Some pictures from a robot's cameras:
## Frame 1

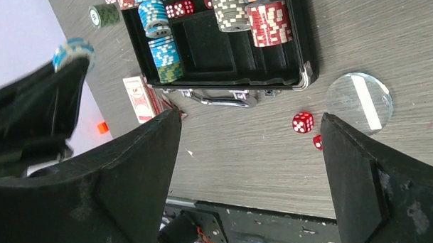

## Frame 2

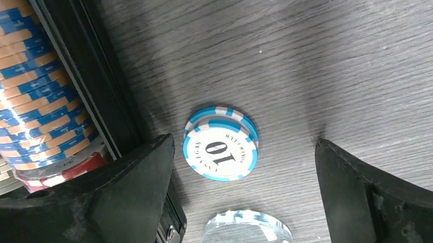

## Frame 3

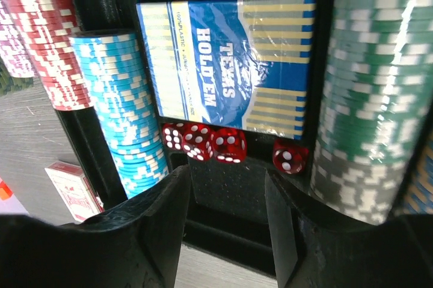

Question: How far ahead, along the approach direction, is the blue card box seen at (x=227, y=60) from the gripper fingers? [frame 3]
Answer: 3.1 cm from the fingertips.

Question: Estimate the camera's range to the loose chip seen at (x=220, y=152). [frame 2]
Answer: That's 15.5 cm.

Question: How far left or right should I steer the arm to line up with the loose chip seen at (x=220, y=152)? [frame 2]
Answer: 1.2 cm to the left.

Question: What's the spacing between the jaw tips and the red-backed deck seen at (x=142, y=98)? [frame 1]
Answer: About 44.5 cm.

